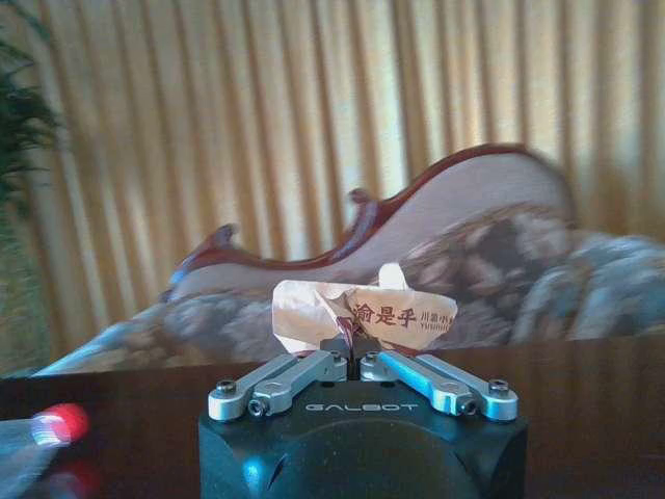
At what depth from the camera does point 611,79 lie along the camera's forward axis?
1957 millimetres

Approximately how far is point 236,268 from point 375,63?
4.003 ft

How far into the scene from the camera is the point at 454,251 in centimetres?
135.0

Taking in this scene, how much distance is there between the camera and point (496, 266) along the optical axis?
4.310 feet

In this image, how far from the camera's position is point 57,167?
2288mm

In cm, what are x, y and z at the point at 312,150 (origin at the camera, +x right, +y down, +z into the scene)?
(-8.3, -53.2, 212.7)

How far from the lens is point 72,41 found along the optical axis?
7.086 feet

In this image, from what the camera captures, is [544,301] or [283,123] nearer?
[544,301]

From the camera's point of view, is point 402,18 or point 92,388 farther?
point 402,18

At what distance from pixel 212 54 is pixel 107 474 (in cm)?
218.8

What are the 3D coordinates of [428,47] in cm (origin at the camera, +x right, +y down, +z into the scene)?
(49.8, -101.6, 200.8)

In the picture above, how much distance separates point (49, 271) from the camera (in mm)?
2400

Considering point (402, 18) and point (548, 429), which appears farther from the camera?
point (402, 18)

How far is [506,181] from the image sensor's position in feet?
4.924

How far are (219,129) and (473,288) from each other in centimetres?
155.0

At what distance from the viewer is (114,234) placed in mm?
2330

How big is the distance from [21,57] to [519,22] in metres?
2.270
